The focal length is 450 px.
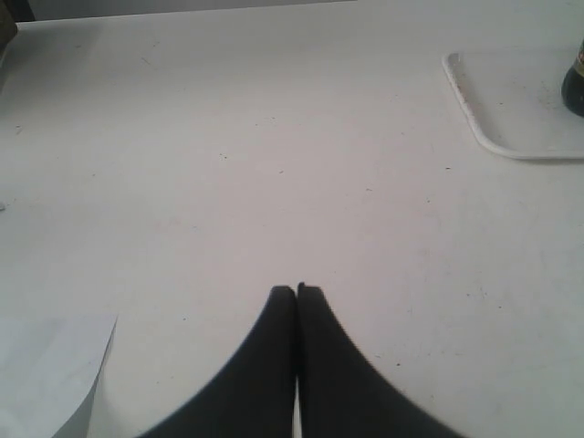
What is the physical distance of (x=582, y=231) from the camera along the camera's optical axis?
0.31 metres

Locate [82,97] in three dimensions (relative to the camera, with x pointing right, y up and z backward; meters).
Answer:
(-0.224, 0.110, -0.489)

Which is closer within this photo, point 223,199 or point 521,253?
point 521,253

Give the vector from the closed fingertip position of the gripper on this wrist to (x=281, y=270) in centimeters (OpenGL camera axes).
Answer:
(-0.8, -1.6, -18.0)

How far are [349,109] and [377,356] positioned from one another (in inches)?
10.28

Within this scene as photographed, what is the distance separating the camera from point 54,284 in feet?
0.99

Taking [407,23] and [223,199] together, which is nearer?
[223,199]

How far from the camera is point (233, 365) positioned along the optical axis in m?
0.08

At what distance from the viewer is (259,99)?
0.47 meters

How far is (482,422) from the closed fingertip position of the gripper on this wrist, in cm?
16.0

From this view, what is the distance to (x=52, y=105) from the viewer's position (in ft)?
1.57

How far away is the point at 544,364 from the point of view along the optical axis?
0.24 metres

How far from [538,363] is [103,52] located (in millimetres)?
564

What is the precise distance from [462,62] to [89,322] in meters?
0.44

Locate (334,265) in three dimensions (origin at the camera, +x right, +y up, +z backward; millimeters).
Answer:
(29, -45, -300)

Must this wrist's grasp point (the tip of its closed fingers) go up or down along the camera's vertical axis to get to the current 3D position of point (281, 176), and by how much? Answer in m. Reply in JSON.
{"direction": "up", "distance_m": 0.051}

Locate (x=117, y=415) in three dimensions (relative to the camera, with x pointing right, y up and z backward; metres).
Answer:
(-0.090, -0.113, -0.236)

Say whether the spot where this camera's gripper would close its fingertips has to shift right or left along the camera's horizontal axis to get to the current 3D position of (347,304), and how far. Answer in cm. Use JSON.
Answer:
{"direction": "right", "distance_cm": 3.3}

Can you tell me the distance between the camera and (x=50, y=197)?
0.37 metres

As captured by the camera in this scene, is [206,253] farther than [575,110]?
No

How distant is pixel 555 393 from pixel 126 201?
0.31 m

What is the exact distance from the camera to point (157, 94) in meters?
0.49

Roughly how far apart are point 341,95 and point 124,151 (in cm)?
22.1

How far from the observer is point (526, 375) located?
0.788 feet

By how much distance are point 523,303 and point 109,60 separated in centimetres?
51.2

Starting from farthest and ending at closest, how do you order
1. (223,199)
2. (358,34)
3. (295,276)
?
(358,34) > (223,199) > (295,276)

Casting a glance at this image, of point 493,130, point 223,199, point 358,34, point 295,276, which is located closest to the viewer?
point 295,276
